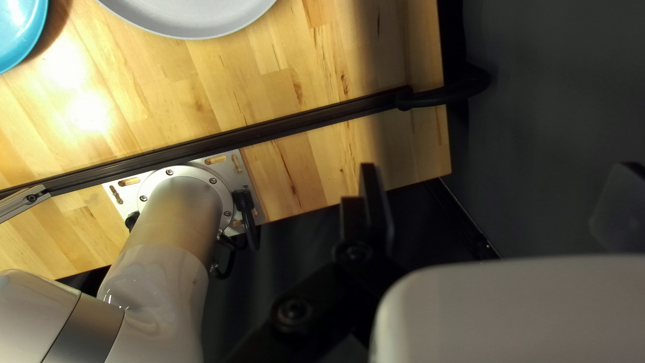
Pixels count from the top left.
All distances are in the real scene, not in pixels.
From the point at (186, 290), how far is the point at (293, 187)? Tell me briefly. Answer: About 9.3in.
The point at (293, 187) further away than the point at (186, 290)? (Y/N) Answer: Y
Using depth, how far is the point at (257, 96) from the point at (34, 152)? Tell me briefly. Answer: It comes to 11.4in.
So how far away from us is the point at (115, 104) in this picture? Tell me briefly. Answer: About 18.8in from the camera.
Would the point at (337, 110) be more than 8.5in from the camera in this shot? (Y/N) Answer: Y
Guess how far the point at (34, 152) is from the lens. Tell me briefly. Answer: It's about 19.5in away.
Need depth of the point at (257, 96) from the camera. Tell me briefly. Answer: 19.3in from the camera.
